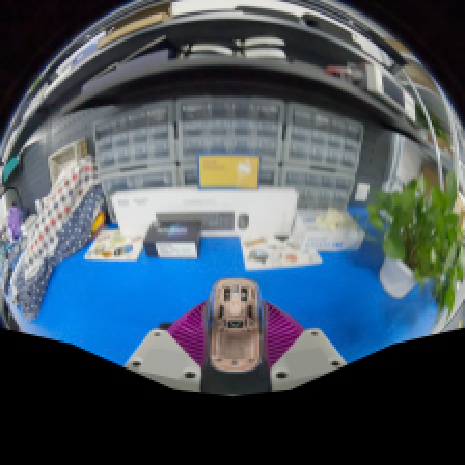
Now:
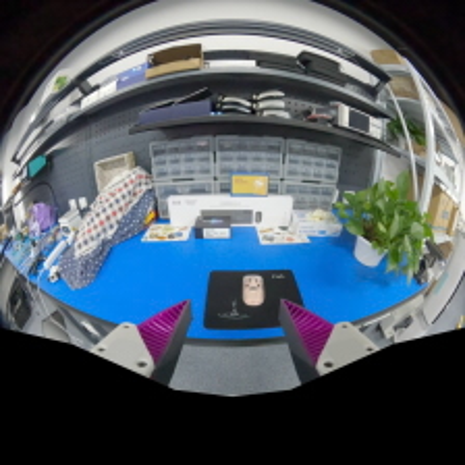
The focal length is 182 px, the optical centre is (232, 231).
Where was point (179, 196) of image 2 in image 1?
[127, 192]
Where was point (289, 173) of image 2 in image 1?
[292, 154]
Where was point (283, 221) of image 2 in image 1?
[281, 226]
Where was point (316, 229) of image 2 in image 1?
[331, 241]
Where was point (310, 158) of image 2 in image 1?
[322, 135]
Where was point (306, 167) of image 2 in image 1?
[316, 146]
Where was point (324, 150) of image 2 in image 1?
[342, 125]
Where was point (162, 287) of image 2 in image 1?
[97, 342]
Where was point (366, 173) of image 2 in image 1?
[383, 163]
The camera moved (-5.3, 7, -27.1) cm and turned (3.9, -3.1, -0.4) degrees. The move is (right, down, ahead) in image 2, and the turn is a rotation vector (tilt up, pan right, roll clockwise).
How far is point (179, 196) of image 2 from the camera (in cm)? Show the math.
Same point in image 1: (127, 192)
Lens distortion: too large to triangulate
Depth by eye ≈ 76.1 cm
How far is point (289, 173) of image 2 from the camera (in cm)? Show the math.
Same point in image 1: (292, 154)
Lens distortion: too large to triangulate
Depth by eye ≈ 74.2 cm
